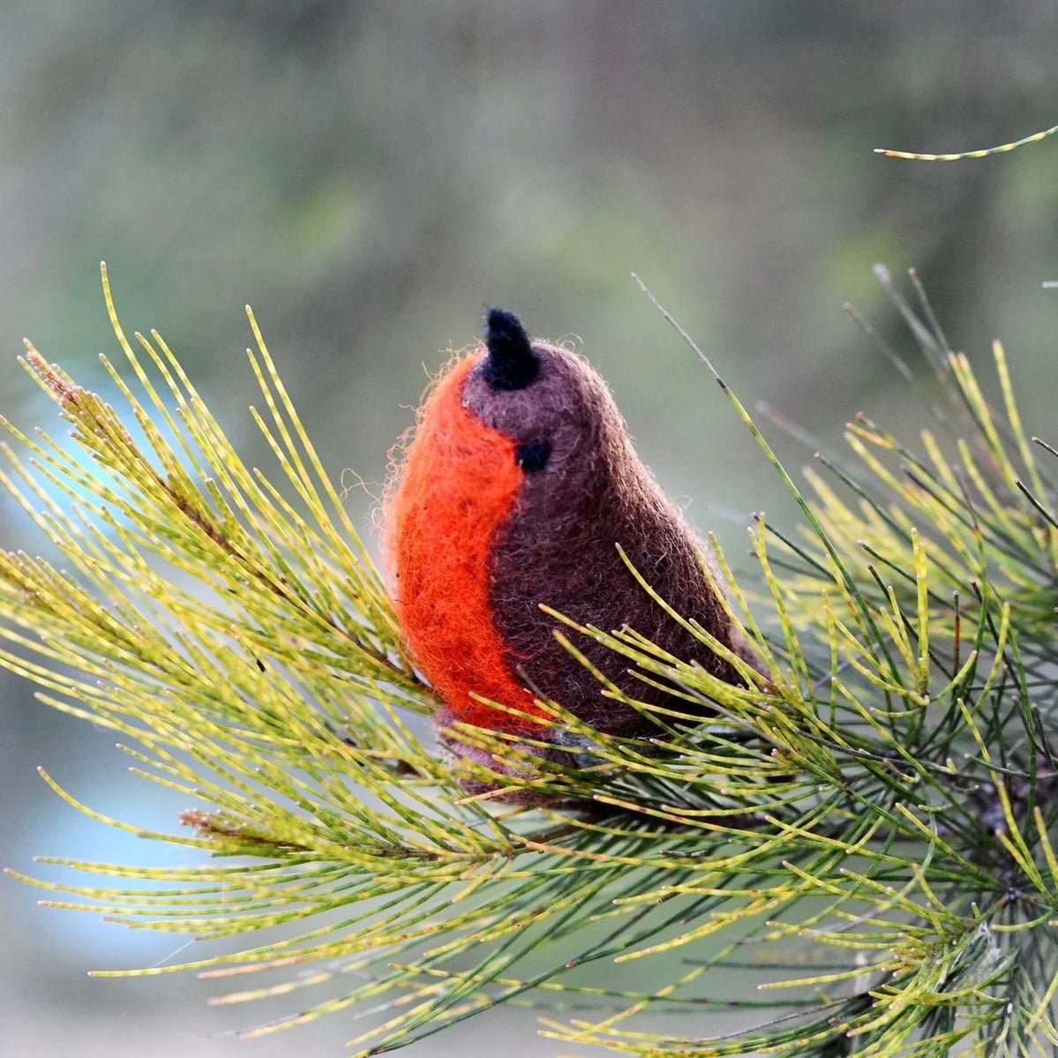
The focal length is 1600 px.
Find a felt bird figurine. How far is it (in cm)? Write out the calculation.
Position in the image: (536, 542)
Edge pixels: (490, 313), (574, 758)
Size in pixels = sqrt((574 - 490)^2 + (758 - 313)^2) = 453 px
True size ≈ 8.5 cm
Depth = focal length * true size / size in pixels = 1600 * 8.5 / 453 = 30.0 cm
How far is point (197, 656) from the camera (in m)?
0.28
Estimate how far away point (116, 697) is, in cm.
28.6
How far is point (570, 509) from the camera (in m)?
0.29
